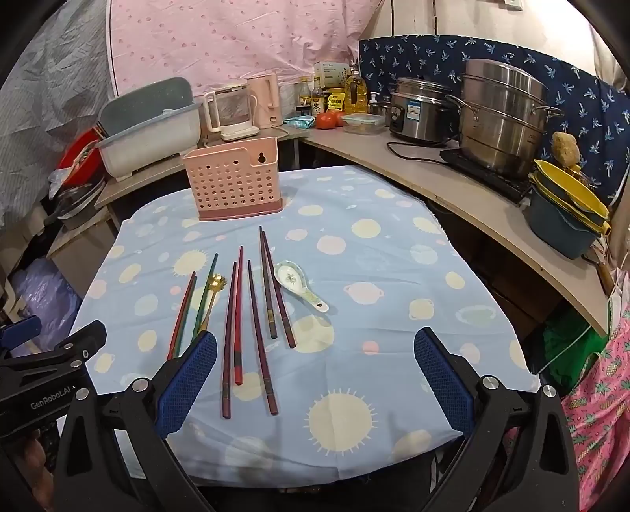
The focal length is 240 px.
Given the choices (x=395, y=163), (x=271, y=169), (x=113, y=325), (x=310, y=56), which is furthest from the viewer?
(x=310, y=56)

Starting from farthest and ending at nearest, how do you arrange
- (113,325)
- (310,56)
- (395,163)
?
1. (310,56)
2. (395,163)
3. (113,325)

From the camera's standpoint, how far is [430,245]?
1.304 feet

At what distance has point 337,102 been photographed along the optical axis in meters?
1.00

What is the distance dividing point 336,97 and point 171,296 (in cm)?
114.8

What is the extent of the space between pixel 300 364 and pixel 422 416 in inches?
5.66

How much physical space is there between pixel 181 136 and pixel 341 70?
99.6 centimetres

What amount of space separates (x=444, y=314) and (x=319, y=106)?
1158 millimetres

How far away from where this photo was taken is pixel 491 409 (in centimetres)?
5.0

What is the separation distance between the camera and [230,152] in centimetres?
39.5

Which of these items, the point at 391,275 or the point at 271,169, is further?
the point at 271,169

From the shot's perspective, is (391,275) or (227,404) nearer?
(227,404)

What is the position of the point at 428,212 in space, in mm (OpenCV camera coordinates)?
(248, -116, 497)

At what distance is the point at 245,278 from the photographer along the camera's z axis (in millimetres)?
352

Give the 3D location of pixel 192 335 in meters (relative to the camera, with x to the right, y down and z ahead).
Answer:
(-0.158, 0.089, 0.273)

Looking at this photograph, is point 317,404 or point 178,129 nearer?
point 317,404

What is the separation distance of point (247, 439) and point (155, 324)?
8.21 inches

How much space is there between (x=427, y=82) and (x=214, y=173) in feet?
2.56

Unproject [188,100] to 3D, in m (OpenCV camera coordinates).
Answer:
(-0.507, -0.647, 0.698)

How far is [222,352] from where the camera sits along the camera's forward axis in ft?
0.86

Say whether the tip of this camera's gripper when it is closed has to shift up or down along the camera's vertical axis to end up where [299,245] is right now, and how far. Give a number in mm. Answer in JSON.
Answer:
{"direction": "up", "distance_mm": 69}

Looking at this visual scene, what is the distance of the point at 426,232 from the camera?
0.43 m

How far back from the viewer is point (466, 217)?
439 mm

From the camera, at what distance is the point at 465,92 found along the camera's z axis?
1.522ft

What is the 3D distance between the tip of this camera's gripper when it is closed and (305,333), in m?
0.16

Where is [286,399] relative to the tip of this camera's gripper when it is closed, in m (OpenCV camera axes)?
(-0.032, 0.100, 0.091)

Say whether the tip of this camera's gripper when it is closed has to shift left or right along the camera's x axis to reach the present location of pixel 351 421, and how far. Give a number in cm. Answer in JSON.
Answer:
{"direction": "right", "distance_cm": 3.3}
